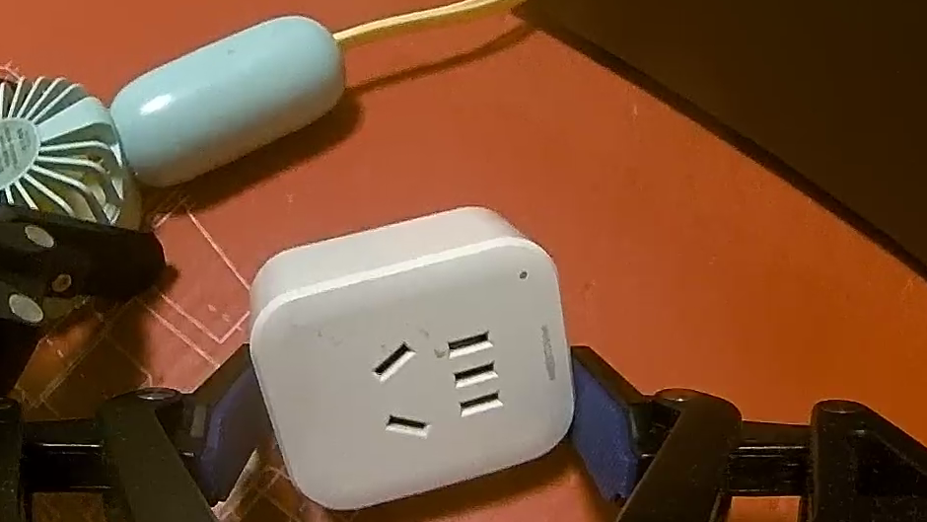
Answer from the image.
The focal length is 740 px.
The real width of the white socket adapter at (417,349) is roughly 50 millimeters.
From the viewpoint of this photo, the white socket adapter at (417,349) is 114 millimeters away.
